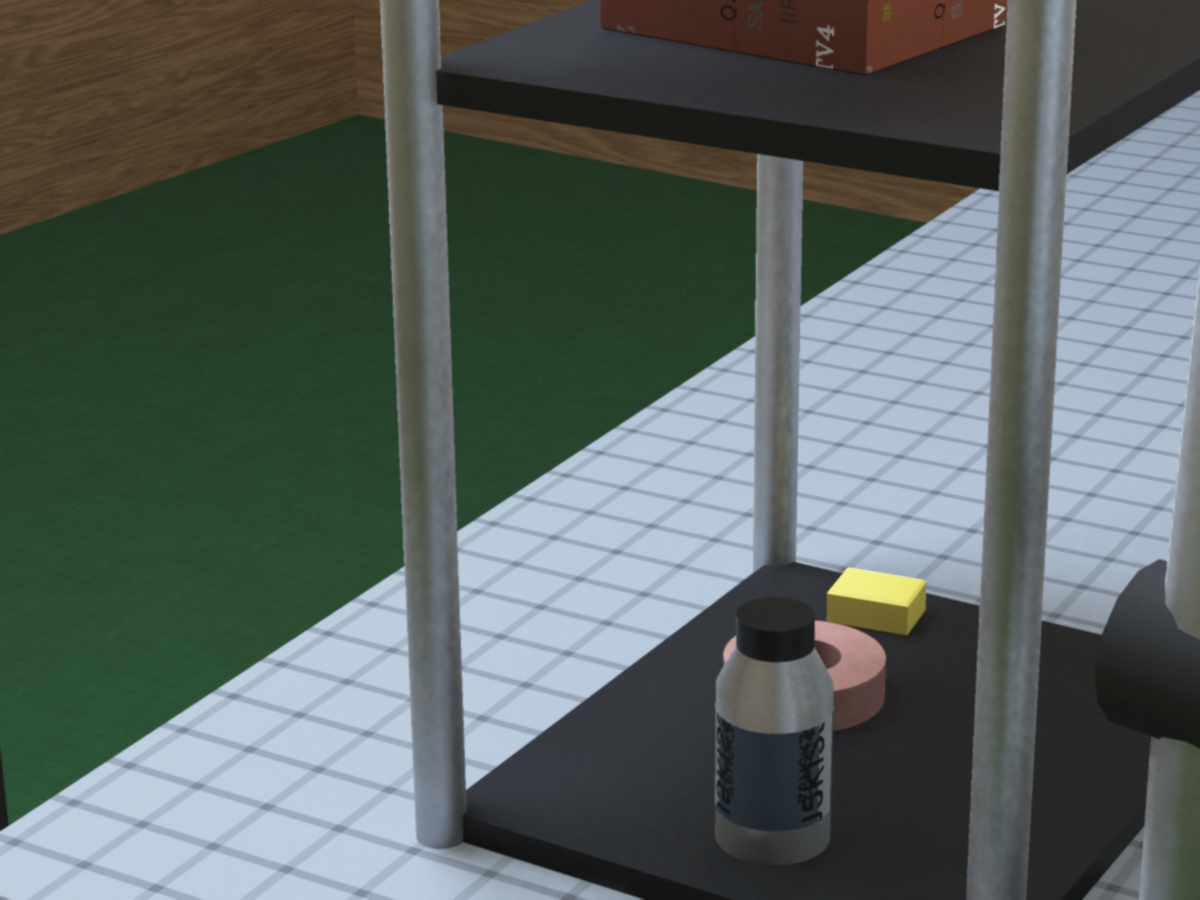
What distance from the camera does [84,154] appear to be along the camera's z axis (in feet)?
16.71

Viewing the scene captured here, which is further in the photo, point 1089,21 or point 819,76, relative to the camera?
point 1089,21

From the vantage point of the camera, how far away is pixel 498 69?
96.5 centimetres

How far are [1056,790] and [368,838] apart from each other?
279 mm

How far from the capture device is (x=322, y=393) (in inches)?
165.01

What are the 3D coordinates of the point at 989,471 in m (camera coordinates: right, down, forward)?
(0.128, 0.007, 0.889)

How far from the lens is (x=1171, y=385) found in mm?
1548

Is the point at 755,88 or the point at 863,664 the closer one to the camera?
the point at 755,88

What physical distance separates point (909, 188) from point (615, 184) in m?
0.60

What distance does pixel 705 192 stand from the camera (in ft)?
16.93

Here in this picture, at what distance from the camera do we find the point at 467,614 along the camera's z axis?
1279 mm

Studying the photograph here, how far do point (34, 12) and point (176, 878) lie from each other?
13.337ft

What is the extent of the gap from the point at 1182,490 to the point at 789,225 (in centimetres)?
46.1

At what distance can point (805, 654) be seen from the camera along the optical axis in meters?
1.02

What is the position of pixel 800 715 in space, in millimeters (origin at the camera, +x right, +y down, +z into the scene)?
(76, 100, 1019)

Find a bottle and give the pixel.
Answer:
(773, 737)

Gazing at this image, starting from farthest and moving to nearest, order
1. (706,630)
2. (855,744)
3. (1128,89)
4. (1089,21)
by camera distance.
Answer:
1. (706,630)
2. (855,744)
3. (1089,21)
4. (1128,89)

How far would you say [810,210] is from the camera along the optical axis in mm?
5046
